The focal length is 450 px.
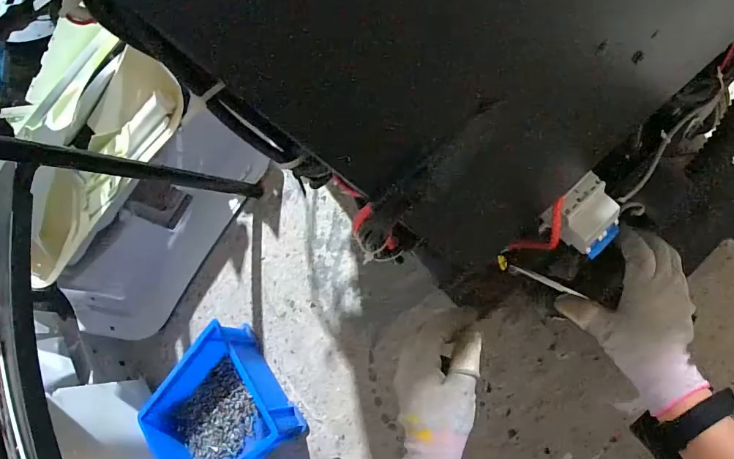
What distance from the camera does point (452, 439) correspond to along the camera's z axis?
0.307 meters

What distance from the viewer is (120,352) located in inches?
32.70

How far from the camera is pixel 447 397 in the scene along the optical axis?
312 millimetres

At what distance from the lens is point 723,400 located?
0.247 metres

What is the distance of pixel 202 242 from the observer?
80.1 cm

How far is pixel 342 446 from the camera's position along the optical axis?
0.609 meters

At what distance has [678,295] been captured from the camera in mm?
286

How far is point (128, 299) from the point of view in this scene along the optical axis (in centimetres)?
82.0

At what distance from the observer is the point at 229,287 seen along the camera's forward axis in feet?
2.474

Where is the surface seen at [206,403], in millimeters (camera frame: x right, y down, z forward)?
(-299, 281, 714)

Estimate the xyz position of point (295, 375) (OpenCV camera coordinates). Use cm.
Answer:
(-11.9, 21.3, 66.4)
